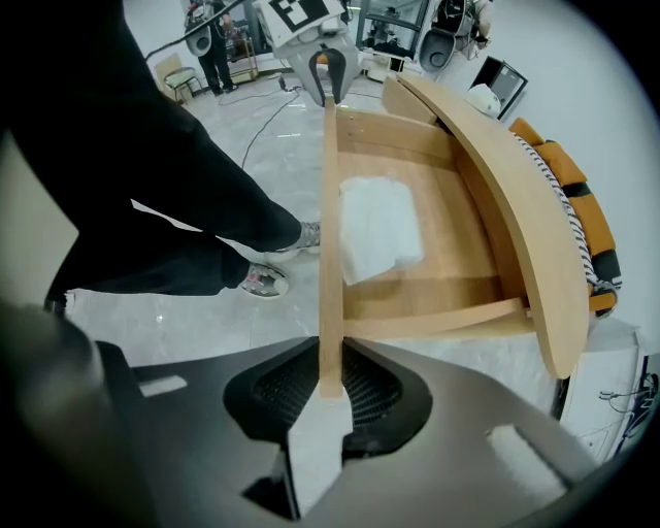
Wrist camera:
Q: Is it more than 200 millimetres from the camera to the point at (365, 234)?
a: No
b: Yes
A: a
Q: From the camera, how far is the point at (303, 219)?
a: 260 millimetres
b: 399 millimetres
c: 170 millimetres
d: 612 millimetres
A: d
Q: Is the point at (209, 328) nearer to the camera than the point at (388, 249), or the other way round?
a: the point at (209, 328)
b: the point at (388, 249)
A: b
